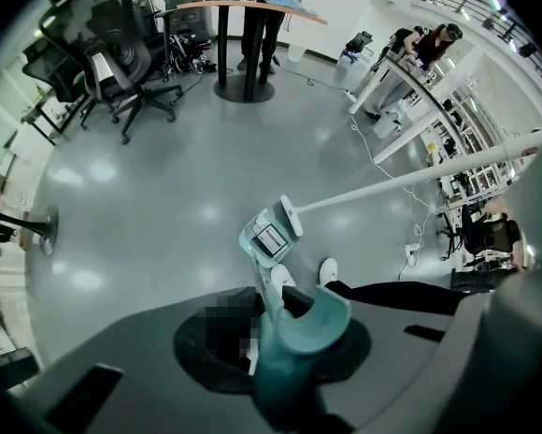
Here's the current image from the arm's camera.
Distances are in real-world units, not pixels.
As the crow flies, point (151, 127) to point (368, 224) is 73.6 inches.
Of the two, point (383, 123) and point (151, 127), the farther is point (383, 123).
The z-distance from the camera to point (228, 172) is 33.1 inches.
Between point (261, 103) and point (350, 224), the lens is nearest to point (350, 224).
The range from the camera to point (244, 187) is 33.0 inches.
